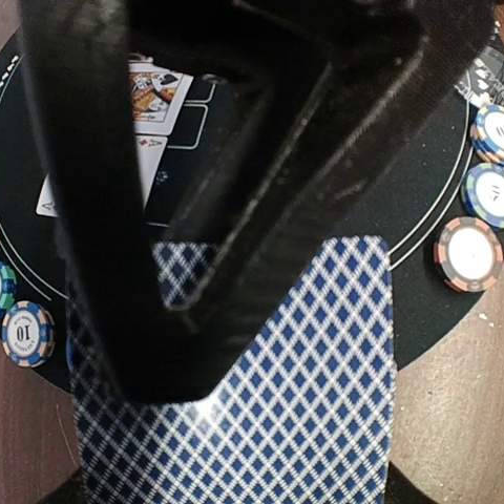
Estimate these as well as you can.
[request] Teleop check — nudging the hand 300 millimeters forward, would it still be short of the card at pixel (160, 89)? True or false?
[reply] False
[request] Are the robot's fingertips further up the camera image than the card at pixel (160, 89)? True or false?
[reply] False
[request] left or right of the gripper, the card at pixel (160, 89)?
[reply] Left
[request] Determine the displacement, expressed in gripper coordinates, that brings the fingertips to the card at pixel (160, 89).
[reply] Left 53 millimeters, then up 104 millimeters, then forward 183 millimeters
